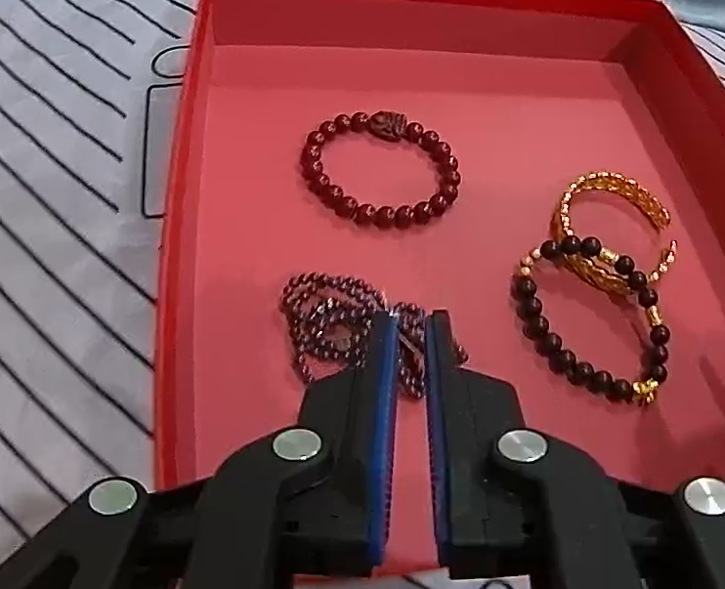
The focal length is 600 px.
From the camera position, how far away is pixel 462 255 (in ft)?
0.75

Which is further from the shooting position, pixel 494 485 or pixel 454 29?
pixel 454 29

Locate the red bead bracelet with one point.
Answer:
(378,170)

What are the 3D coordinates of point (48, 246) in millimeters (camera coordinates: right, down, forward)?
(-119, -13, 207)

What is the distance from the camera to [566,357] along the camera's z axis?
8.07 inches

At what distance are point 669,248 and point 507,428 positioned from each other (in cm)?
18.3

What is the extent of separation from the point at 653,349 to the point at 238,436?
0.15 m

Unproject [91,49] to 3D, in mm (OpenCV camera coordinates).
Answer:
(-137, -114, 258)

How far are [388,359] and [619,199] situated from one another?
19.2 cm

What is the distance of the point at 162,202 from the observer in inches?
8.83

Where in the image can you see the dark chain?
(344, 334)

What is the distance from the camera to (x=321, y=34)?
26.8 cm

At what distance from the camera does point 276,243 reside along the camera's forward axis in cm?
22.1

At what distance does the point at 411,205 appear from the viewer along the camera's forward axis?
237 millimetres

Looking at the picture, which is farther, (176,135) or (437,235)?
(437,235)

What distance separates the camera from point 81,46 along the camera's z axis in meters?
0.26

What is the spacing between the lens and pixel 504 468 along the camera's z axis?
3.09 inches

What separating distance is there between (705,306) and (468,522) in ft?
0.67

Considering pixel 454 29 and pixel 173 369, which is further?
pixel 454 29
